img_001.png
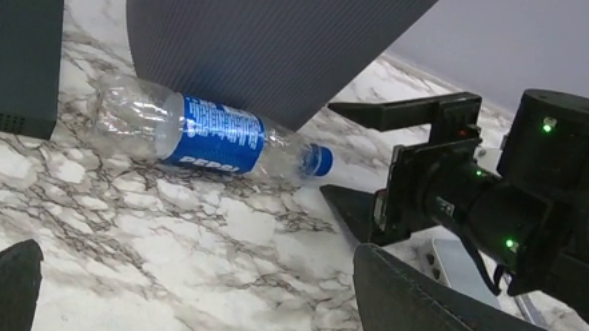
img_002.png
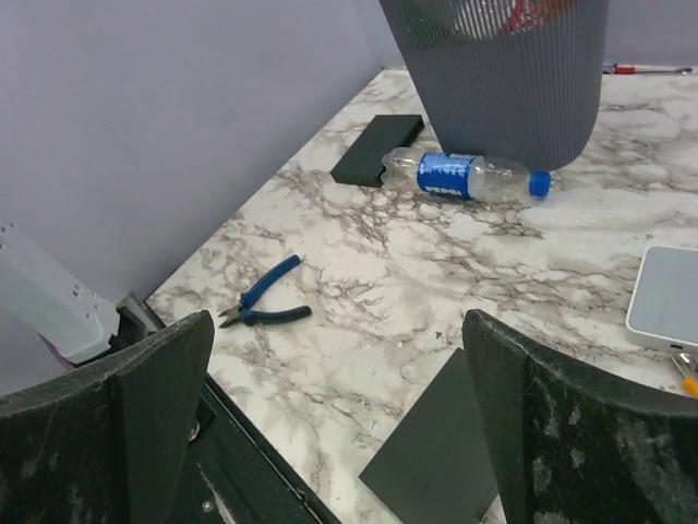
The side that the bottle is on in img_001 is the left.
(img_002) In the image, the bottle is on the right.
